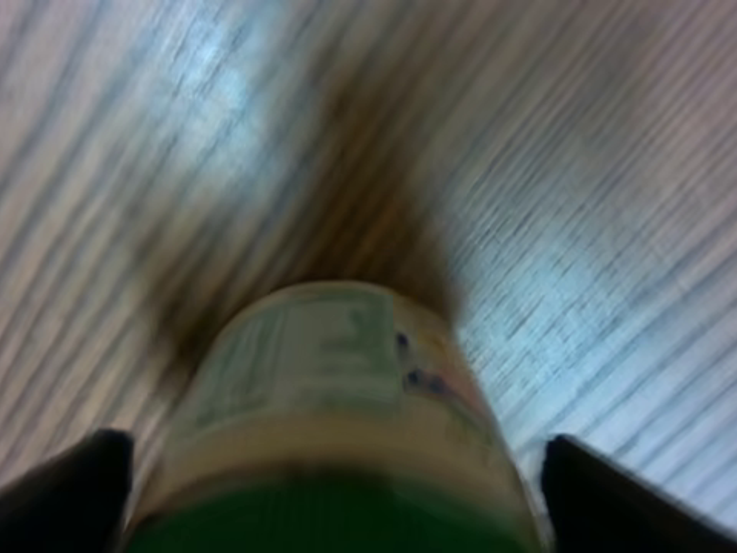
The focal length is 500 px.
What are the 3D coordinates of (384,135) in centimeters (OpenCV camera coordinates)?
(0.3, -3.0, 10.7)

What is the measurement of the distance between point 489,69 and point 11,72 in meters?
0.098

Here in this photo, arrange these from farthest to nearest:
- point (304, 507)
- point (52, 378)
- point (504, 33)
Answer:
point (52, 378), point (504, 33), point (304, 507)

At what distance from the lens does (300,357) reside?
0.086m

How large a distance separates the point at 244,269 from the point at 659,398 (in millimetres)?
112

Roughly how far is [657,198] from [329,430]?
0.303ft

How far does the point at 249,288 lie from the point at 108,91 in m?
0.052

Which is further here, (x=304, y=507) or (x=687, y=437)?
(x=687, y=437)

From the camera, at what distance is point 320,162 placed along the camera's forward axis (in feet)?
0.354

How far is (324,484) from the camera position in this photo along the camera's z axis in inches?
2.46

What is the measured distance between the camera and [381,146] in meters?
0.108

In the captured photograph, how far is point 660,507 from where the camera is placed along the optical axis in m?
0.067

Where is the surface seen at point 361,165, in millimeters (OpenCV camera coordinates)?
(-2, -24, 109)

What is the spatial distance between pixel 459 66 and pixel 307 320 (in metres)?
0.060

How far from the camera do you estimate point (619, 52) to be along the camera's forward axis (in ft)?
0.339

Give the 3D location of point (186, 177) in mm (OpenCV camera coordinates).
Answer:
(-40, -22, 107)

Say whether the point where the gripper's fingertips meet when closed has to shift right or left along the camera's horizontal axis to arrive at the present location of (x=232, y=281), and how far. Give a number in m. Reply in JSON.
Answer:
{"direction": "left", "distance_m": 0.027}

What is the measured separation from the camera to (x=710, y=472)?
14.4 centimetres

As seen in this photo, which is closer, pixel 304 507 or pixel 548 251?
pixel 304 507

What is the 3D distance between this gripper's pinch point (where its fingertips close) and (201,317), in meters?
0.049

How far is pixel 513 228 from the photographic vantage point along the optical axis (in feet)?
0.379

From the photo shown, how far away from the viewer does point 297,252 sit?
11.5 centimetres

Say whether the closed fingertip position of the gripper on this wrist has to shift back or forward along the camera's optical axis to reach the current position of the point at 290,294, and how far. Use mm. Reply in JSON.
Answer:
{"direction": "forward", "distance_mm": 19}

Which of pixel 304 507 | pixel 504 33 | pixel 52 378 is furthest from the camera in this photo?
pixel 52 378

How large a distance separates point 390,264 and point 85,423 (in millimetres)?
92

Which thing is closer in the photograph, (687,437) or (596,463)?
(596,463)

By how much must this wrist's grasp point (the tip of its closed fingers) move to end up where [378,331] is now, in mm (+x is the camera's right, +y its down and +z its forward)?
(8, -24, 1)
